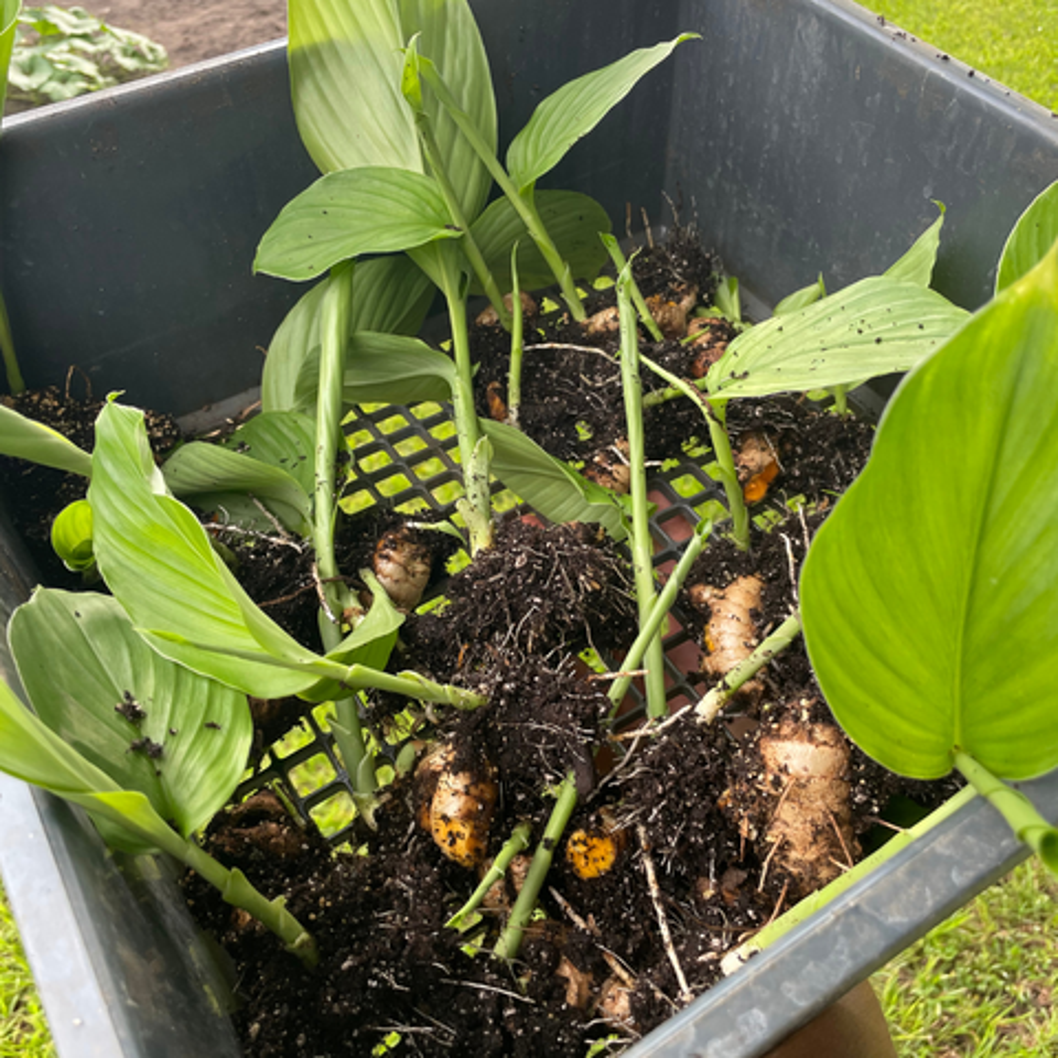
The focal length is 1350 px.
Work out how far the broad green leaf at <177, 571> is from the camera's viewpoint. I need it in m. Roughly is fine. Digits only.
0.57
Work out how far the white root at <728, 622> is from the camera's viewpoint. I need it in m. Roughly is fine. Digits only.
0.66
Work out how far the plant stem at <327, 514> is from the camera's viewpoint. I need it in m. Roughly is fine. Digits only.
0.69
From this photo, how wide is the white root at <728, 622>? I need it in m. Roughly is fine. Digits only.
0.03
